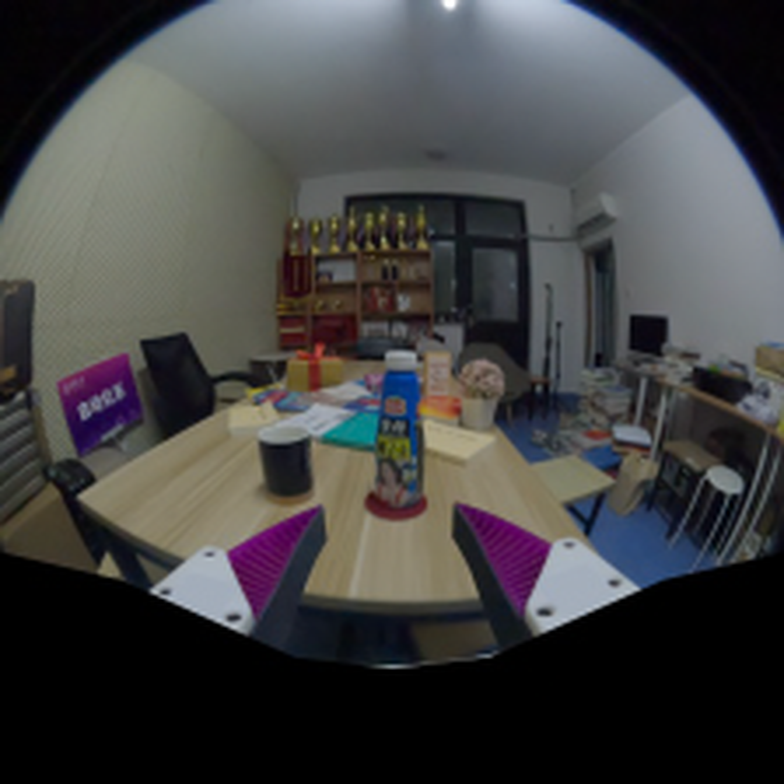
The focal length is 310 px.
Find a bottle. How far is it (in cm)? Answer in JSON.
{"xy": [400, 435], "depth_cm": 38.9}
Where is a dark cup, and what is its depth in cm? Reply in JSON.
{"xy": [288, 460], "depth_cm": 40.2}
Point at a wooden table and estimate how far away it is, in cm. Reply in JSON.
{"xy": [211, 491], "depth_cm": 41.7}
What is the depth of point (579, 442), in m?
1.837
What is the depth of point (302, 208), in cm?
331.7
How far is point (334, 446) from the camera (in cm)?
64.4
